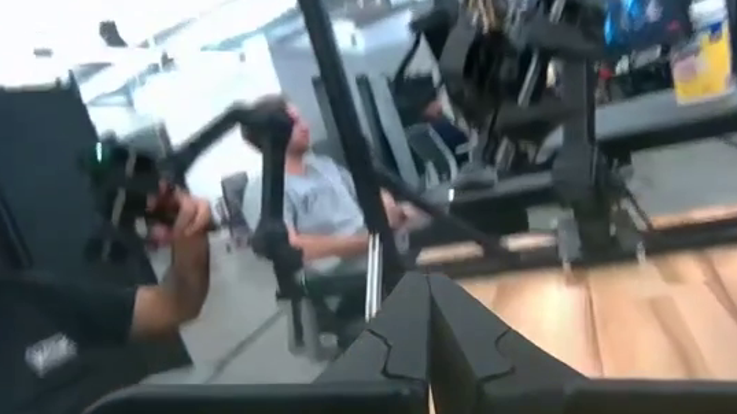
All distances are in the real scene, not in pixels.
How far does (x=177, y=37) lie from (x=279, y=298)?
13.328 ft

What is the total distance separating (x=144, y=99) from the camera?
13.972 feet

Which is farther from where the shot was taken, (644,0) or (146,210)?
(644,0)

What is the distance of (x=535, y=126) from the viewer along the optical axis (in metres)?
0.44

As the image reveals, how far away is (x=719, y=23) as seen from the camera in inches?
36.59

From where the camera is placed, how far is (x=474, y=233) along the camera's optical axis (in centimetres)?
76.6

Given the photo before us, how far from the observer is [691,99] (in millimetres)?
1001

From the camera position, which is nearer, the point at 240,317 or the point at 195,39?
the point at 240,317

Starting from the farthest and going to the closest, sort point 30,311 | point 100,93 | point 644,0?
point 100,93, point 644,0, point 30,311

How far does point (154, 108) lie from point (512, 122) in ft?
14.75

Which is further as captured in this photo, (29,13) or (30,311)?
(29,13)

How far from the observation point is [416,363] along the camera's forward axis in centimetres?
6.4

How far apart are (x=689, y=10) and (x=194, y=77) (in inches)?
167.65

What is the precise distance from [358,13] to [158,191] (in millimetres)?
4566

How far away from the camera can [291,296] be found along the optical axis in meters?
0.96

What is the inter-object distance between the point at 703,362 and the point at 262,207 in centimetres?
77.1

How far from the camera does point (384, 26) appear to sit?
4.84 m

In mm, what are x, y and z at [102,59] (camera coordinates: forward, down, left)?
(4031, -1307, 2354)

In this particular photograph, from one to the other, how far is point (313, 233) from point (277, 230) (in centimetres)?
64.6

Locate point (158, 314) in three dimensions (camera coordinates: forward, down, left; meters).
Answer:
(0.828, 0.199, 0.387)

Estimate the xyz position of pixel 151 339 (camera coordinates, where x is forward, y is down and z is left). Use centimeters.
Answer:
(86.2, 25.5, 41.6)

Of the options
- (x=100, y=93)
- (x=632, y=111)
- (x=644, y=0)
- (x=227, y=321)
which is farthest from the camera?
(x=100, y=93)

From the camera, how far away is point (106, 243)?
0.69 metres
